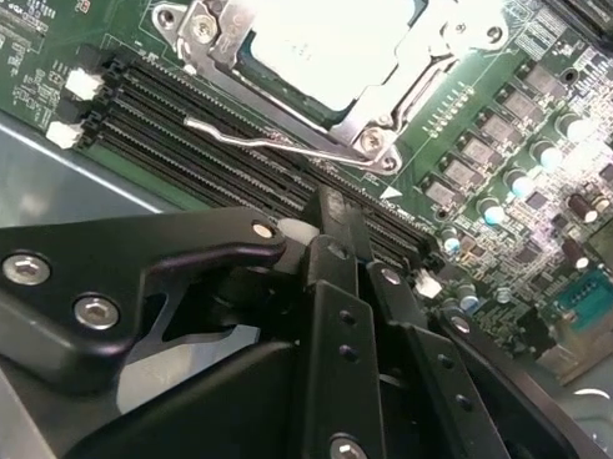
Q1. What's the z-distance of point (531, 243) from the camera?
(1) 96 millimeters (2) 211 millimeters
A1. (2)

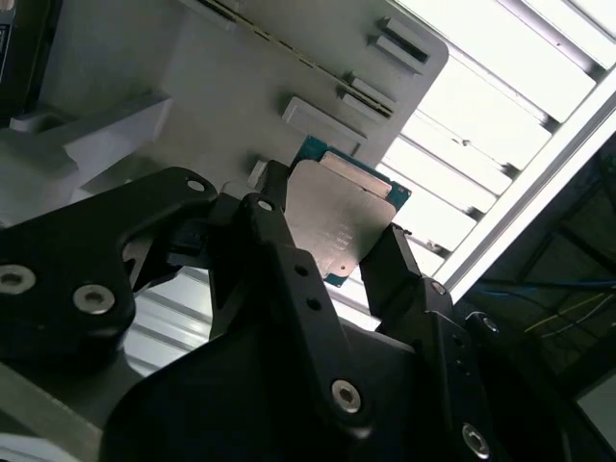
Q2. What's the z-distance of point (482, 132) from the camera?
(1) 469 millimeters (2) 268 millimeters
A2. (2)

